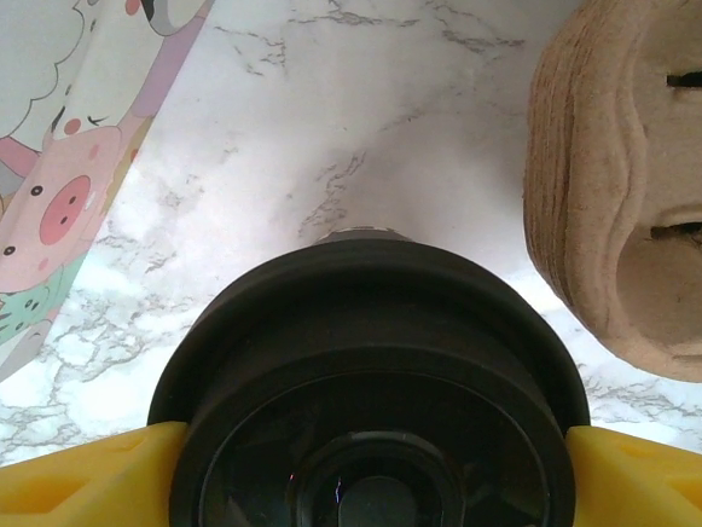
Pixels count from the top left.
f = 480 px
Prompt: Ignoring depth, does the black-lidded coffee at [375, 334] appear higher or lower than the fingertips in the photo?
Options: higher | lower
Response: higher

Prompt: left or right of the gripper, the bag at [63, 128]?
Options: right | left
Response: left

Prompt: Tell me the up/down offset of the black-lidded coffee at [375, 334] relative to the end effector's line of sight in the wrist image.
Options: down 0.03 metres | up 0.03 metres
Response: up 0.03 metres

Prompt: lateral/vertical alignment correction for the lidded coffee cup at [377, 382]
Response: Left 0.00 metres and up 0.02 metres

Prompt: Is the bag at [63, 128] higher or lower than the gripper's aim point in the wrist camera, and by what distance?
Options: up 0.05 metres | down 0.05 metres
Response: up 0.05 metres

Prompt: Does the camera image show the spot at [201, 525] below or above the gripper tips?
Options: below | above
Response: below

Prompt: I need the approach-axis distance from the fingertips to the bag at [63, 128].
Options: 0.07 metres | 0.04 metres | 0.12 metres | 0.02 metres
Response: 0.07 metres

